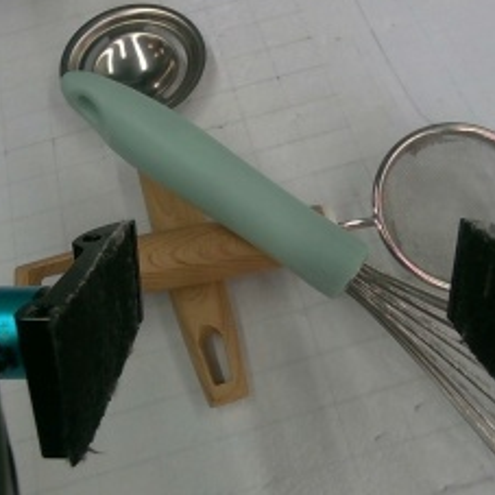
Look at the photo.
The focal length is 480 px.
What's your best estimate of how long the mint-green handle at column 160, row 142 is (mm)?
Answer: around 124mm
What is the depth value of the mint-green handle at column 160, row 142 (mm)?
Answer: around 161mm
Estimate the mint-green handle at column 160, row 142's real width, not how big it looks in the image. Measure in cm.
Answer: around 2.1cm
